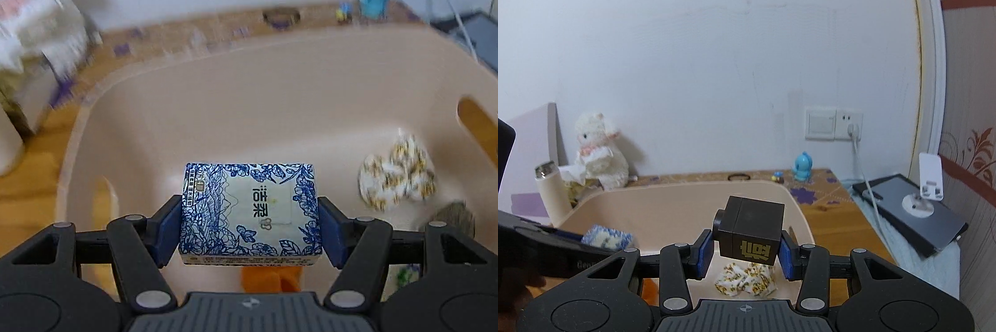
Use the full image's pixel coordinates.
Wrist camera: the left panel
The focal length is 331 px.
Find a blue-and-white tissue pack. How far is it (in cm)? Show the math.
Location: (251, 211)
Opposite edges: (250, 163), (250, 266)
Size in the image = 266 - 163 = 103 px
Real size ≈ 4.6 cm
Depth = focal length × real size / size in the image = 331 × 4.6 / 103 = 14.8 cm
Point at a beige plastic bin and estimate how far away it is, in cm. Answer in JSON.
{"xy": [144, 100], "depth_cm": 24.1}
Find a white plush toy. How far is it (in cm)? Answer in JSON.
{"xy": [30, 12], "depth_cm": 35.2}
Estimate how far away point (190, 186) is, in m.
0.145
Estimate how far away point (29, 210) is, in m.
0.277
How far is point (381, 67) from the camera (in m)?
0.278
